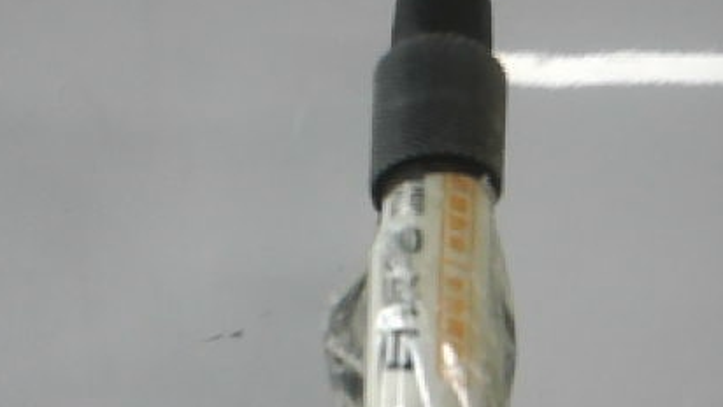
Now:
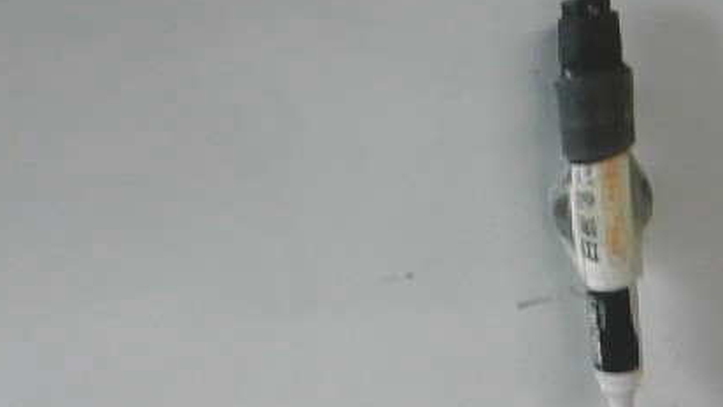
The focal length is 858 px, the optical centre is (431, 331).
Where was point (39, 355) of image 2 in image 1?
out of view
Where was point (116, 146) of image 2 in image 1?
out of view
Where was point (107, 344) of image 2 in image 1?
out of view
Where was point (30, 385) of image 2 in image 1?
out of view
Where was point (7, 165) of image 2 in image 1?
out of view
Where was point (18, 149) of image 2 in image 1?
out of view
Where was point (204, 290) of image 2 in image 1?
out of view
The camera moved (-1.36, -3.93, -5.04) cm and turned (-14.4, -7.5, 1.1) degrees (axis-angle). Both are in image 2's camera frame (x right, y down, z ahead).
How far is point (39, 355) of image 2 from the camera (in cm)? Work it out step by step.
In image 1: out of view, so can't triangulate
Estimated depth ~ 30.3 cm
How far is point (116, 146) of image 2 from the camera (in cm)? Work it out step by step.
In image 1: out of view, so can't triangulate
Estimated depth ~ 26.5 cm
